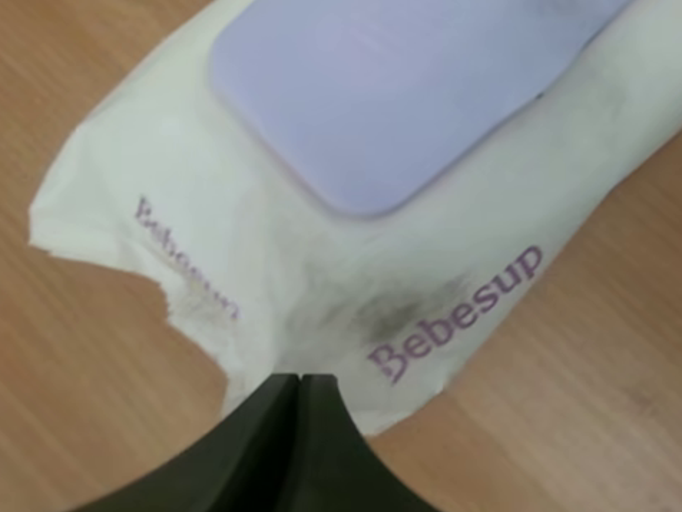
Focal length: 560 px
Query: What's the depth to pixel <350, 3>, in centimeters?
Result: 13.2 cm
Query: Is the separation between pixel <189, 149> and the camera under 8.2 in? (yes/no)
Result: yes
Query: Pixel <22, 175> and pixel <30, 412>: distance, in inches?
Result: 3.6 in
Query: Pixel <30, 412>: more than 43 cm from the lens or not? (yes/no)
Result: no
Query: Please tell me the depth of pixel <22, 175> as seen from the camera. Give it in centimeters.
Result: 22.4 cm
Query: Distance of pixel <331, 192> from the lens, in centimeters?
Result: 12.4 cm
